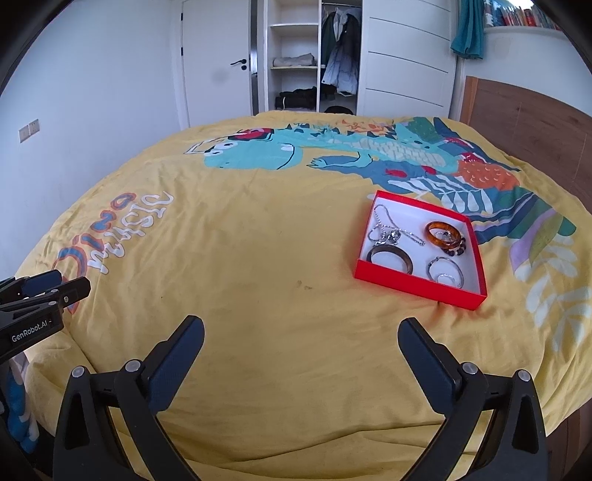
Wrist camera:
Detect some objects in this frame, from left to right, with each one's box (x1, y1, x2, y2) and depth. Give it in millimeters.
red box: [354, 191, 487, 310]; 418 mm
dark brown bangle: [366, 244, 413, 275]; 350 mm
silver chain necklace: [367, 204, 425, 246]; 375 mm
dark brown bangle: [425, 221, 462, 250]; 365 mm

